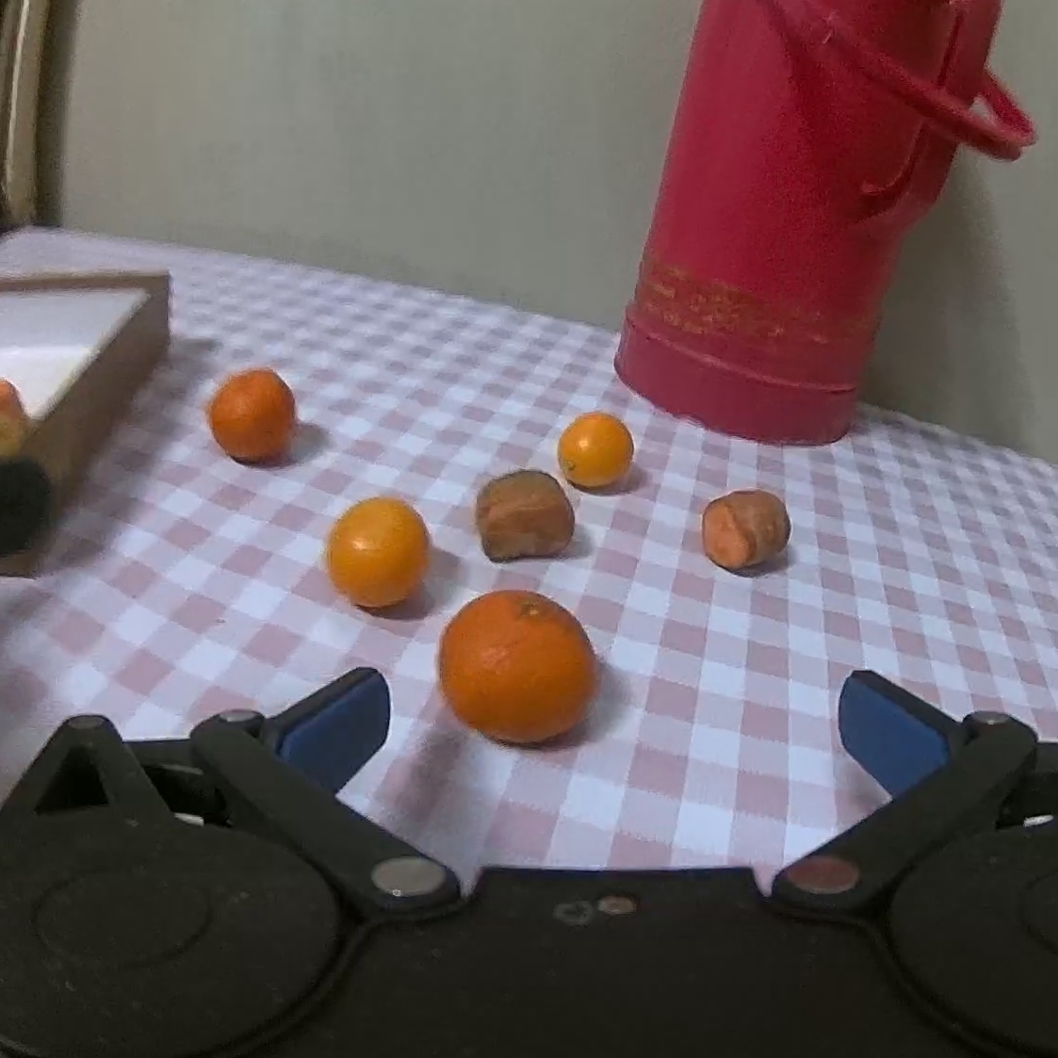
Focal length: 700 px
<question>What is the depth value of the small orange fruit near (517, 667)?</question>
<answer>It's about 16.7 centimeters away.</answer>
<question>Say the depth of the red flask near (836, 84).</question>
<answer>Depth: 28.0 centimeters.</answer>
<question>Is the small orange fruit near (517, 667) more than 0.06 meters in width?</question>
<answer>No</answer>
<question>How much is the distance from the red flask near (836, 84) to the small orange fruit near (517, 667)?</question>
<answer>Looks like 29.5 centimeters.</answer>
